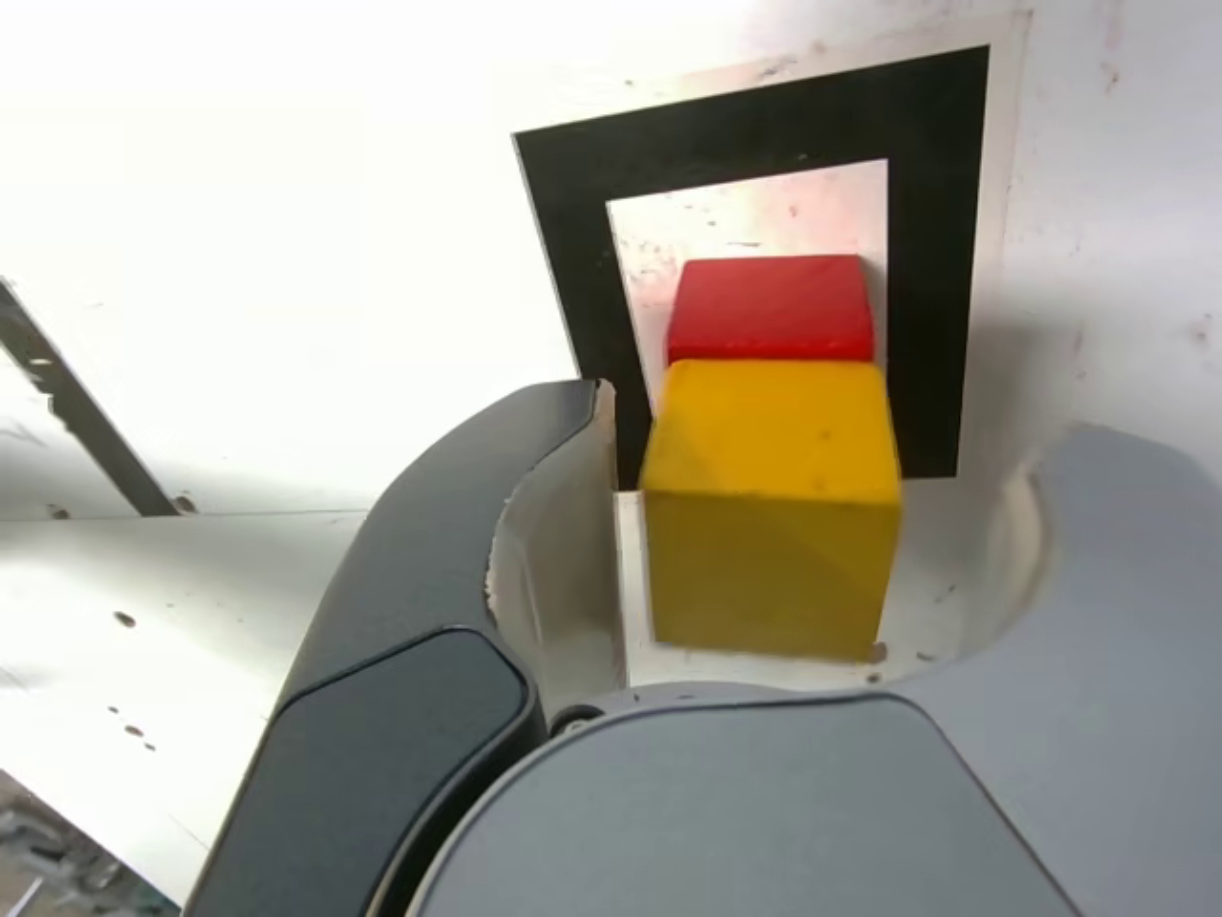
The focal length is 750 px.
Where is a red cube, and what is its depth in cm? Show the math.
Position in the image: (799, 306)
Edges: (672, 311), (868, 307)
Size in the image = sqrt((868 - 672)^2 + (311 - 307)^2) = 196 px
Actual size: about 4.0 cm
Depth = focal length * actual size / size in the image = 750 * 4.0 / 196 = 15.3 cm
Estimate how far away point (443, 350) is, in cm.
20.7
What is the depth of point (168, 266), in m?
0.208
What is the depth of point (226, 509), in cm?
27.1
